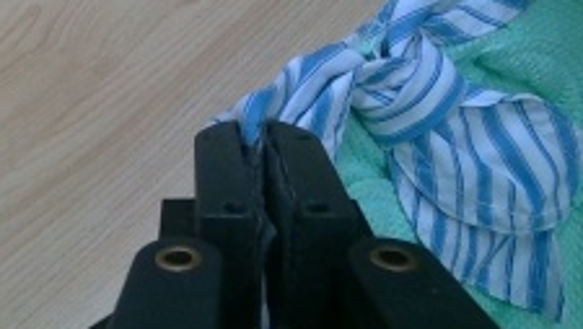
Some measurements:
Operator: nearer the camera? the spot at pixel <470, 151> or the spot at pixel <185, 187>
Robot: spot at pixel <470, 151>
Operator: Farther one, the spot at pixel <475, 19> or the spot at pixel <252, 255>?
Robot: spot at pixel <475, 19>
Operator: Given 20 centimetres, is the spot at pixel <542, 182> nearer the camera than that? (yes/no)
Robot: Yes
Operator: Is the spot at pixel <136, 319> nearer the camera than the spot at pixel <229, 45>, or is it the reverse?
Robot: spot at pixel <136, 319>
Operator: Let me check the distance from the spot at pixel <185, 187> to the spot at pixel <252, 255>. Report lengths in centimetres. Leave out the unit.
Robot: 12.7
Operator: Give the 3D distance separating the spot at pixel <470, 151> and the spot at pixel <542, 182>. Report lengths in centimetres. Leave out the unit.
Robot: 1.7
